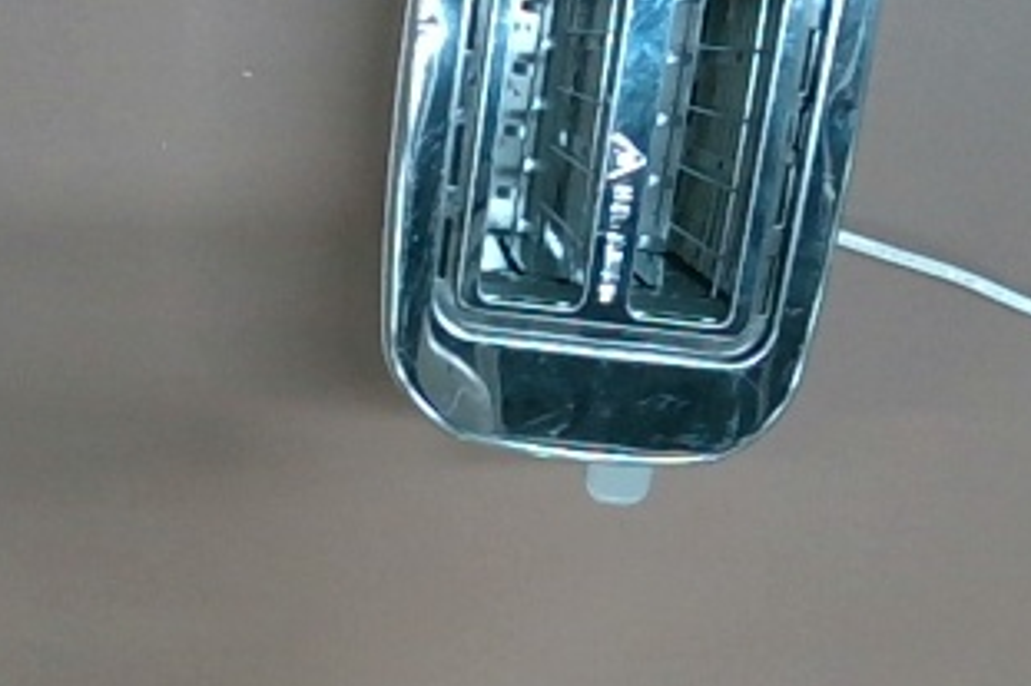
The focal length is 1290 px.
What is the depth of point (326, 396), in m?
0.628
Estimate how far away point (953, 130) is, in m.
0.611
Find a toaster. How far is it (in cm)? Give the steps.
Position in the image: (651, 183)
Opposite edges: (403, 55), (855, 123)
Size in the image = √((855 - 403)² + (123 - 55)²) = 457 px
Physical size ≈ 15.4 cm
Depth = focal length · physical size / size in the image = 1290 · 15.4 / 457 = 43.5 cm
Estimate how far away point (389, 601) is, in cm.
65.3
